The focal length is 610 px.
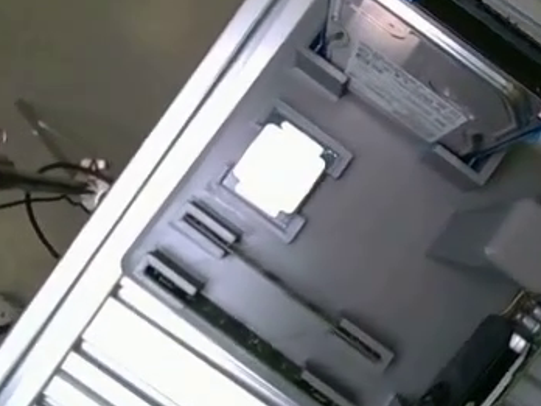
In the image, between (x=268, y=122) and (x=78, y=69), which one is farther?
(x=78, y=69)

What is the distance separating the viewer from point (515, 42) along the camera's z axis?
216mm

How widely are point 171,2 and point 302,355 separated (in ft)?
3.43

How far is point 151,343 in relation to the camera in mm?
376

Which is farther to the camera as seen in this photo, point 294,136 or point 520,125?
point 294,136

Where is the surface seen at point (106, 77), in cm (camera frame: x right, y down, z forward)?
(-32.9, -25.4, 125.4)

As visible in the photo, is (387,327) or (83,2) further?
(83,2)

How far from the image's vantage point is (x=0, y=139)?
1.883 ft

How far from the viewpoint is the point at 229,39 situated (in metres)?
0.38

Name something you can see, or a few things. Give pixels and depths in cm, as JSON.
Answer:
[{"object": "silver hard drive", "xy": [426, 70], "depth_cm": 25.1}, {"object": "grey plastic tray", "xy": [411, 273], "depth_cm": 36.0}]

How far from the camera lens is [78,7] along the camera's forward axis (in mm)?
1271

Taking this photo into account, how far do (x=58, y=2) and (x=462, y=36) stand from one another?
122.3cm

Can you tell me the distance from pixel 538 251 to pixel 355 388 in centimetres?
16.9

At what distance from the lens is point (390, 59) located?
0.27m

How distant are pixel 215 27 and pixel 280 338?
98.9 centimetres

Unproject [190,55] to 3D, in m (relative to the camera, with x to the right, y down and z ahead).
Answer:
(-0.160, -0.297, 1.242)

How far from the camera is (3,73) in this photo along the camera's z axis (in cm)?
127.5

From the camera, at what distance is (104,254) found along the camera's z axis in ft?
1.25
